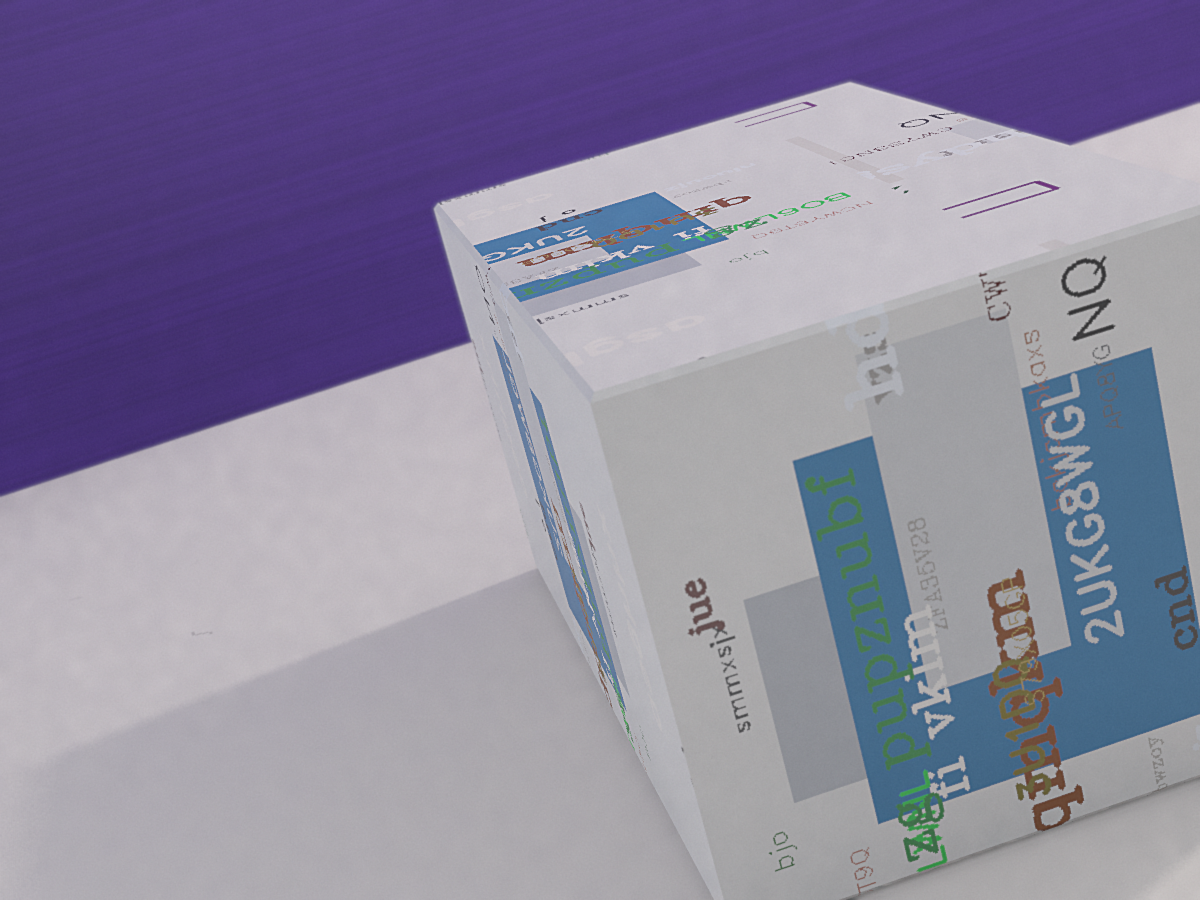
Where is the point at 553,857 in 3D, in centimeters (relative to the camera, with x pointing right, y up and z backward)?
(-0.6, -5.0, -24.1)

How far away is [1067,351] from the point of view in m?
0.203

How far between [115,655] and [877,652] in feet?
0.582

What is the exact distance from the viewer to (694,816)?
0.707 ft

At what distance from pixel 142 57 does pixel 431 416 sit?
0.673 ft

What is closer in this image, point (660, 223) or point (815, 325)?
point (815, 325)

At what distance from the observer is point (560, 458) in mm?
239

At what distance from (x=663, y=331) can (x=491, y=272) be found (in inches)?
2.11

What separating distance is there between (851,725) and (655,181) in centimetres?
10.2

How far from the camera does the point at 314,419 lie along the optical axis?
0.454 meters

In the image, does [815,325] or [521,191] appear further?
[521,191]

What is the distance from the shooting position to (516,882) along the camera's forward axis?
23.8cm

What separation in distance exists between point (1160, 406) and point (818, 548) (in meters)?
0.039

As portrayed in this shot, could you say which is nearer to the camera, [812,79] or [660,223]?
[660,223]

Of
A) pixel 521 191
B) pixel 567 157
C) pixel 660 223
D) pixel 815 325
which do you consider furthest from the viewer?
pixel 567 157

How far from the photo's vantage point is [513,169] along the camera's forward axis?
618 mm

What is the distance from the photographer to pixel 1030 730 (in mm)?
215

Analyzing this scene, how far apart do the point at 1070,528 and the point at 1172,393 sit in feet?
0.058

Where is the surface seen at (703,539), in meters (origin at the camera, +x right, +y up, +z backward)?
(0.011, -0.009, -0.201)

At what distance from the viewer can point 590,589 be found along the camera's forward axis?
0.252m

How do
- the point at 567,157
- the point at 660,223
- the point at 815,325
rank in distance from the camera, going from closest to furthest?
the point at 815,325 < the point at 660,223 < the point at 567,157

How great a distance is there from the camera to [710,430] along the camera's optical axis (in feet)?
0.649

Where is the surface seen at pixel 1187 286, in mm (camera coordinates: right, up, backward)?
(61, 17, -204)
